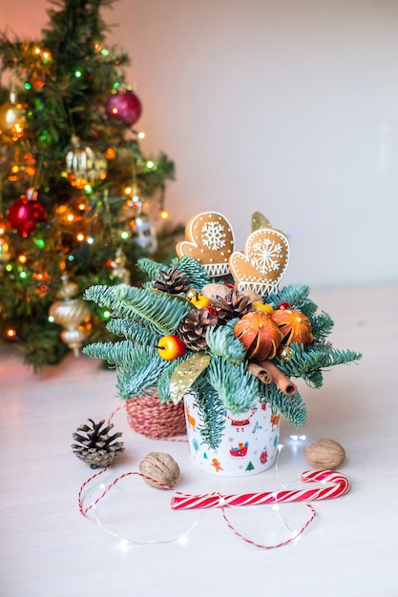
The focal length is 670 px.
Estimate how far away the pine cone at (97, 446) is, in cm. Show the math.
Edge pixels: (71, 446), (124, 446)
Real size ≈ 6.2 cm
Size in the image = 124 - 71 = 53 px
Depth = focal length × real size / size in the image = 670 × 6.2 / 53 = 78.4 cm
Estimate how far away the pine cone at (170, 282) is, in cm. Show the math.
Edge pixels: (151, 280), (188, 280)
Real size ≈ 4.0 cm
Size in the image = 188 - 151 = 37 px
Depth = focal length × real size / size in the image = 670 × 4.0 / 37 = 72.4 cm
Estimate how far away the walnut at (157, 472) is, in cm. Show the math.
Edge pixels: (139, 471), (180, 471)
Real size ≈ 4.5 cm
Size in the image = 180 - 139 = 41 px
Depth = focal length × real size / size in the image = 670 × 4.5 / 41 = 73.5 cm
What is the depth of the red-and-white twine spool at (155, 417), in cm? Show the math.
Edge pixels: (126, 415), (184, 415)
Real size ≈ 7.3 cm
Size in the image = 184 - 126 = 58 px
Depth = focal length × real size / size in the image = 670 × 7.3 / 58 = 84.3 cm
